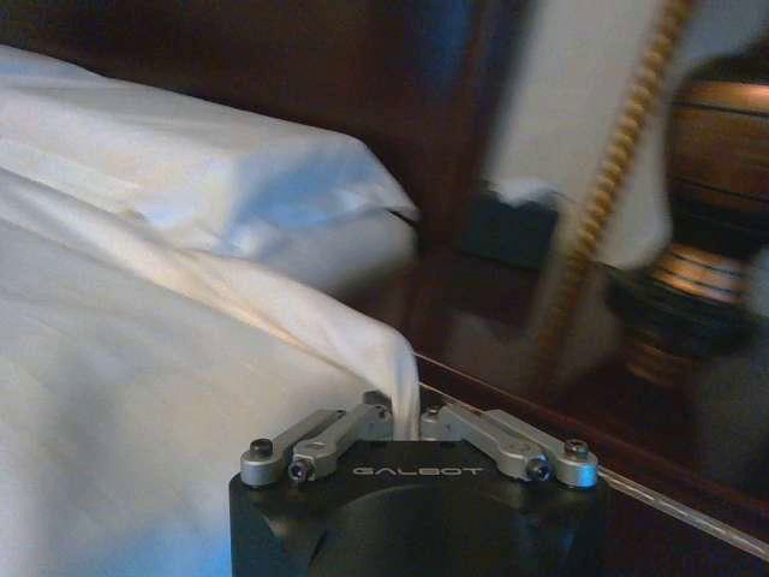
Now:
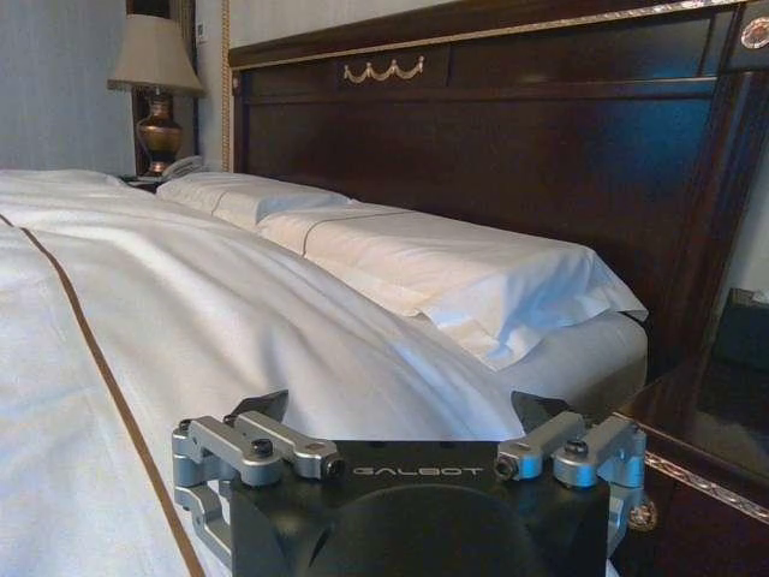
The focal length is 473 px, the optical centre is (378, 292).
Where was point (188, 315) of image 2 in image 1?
out of view
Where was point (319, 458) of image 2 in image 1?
moved
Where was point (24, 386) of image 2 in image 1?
out of view
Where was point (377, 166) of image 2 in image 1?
[126, 34]
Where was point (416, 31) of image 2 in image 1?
out of view
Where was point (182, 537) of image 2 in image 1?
out of view
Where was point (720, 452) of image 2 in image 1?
[426, 346]
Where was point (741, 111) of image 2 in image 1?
out of view
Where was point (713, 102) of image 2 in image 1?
out of view
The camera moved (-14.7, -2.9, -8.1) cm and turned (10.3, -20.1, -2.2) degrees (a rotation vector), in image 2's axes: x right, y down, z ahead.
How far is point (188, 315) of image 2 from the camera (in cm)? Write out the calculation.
Same point in image 1: out of view, so can't triangulate
Depth ≈ 37.7 cm
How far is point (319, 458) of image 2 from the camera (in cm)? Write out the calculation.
Same point in image 1: it moved, so can't triangulate
Depth ≈ 12.6 cm
